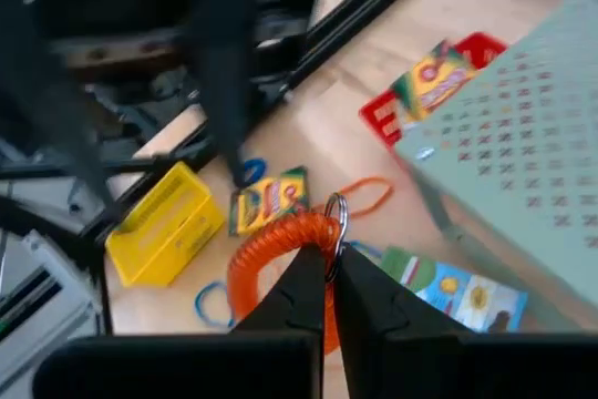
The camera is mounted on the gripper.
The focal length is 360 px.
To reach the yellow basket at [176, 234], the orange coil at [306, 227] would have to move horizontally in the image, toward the left.
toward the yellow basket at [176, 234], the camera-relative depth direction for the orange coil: farther
